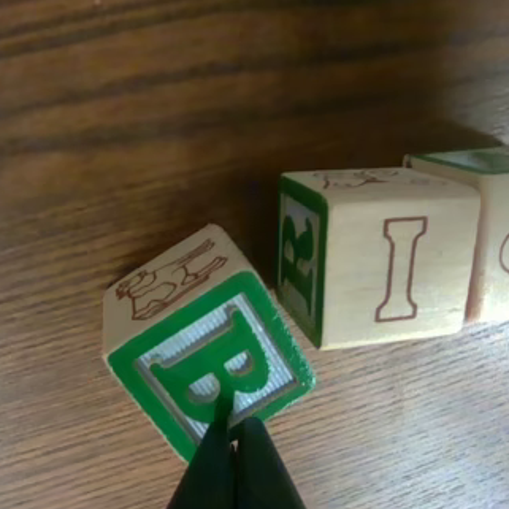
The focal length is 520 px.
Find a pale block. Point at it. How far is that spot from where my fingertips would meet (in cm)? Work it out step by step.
Where the fingertips would meet: at (235, 446), depth ≈ 9.5 cm
Pale block: at (199, 343), depth ≈ 9.0 cm
Ahead = object depth - fingertip depth = 9.0 - 9.5 = -0.5 cm
Right of the fingertips ≈ -0.6 cm
Down from the fingertips ≈ -2.0 cm
Distance = √(ahead² + right² + down²) = √((-0.5)² + (-0.6)² + (-2.0)²) = 2.1 cm
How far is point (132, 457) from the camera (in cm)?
13.0
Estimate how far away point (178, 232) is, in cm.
11.4
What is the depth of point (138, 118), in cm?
10.5
